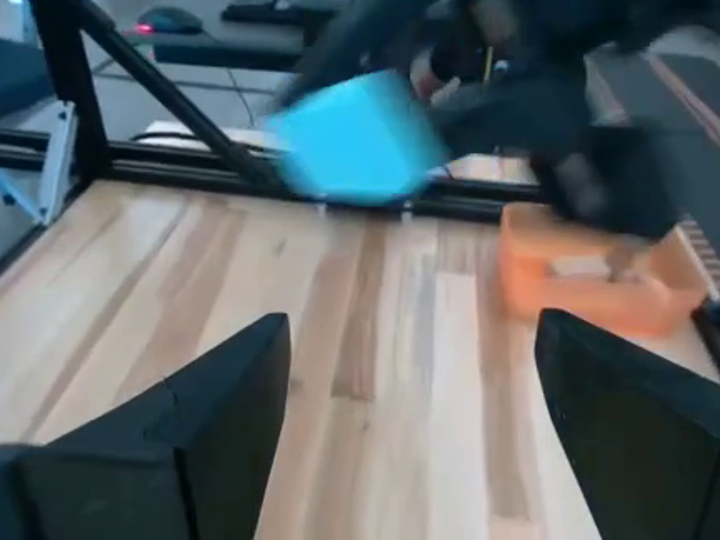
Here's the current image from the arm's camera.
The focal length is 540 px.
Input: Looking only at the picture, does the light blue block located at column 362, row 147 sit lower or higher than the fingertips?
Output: higher
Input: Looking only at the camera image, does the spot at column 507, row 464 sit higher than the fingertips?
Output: no
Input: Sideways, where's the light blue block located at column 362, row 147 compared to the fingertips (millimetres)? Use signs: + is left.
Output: 11
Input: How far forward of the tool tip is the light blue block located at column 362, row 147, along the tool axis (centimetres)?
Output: 6.0
